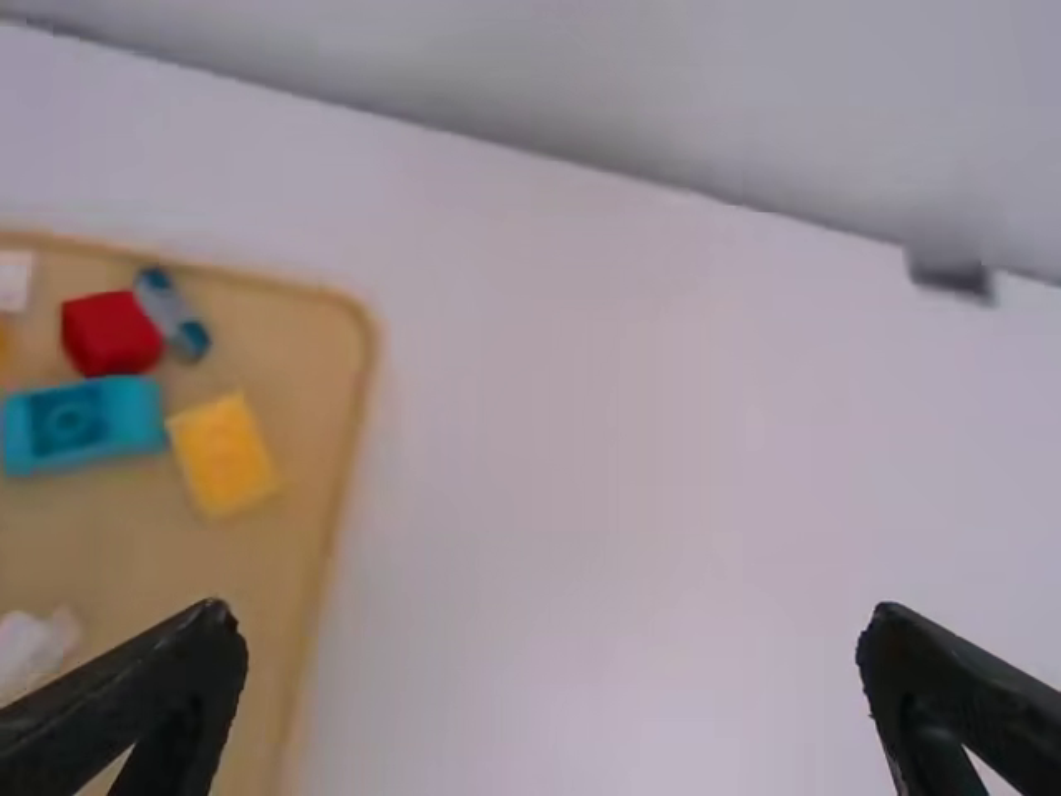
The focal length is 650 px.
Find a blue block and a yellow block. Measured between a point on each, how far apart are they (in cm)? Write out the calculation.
Blue block: at (82, 423), depth ≈ 27.2 cm
Yellow block: at (224, 453), depth ≈ 27.8 cm
Gap across the image ≈ 6.0 cm
Depth gap = 27.8 - 27.2 = 0.6 cm
Total distance = sqrt(gap across the image^2 + depth gap^2) = sqrt(6.0^2 + 0.6^2) = 6.0 cm
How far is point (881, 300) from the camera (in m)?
0.41
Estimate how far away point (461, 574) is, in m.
0.30
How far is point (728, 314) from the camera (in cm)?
38.4
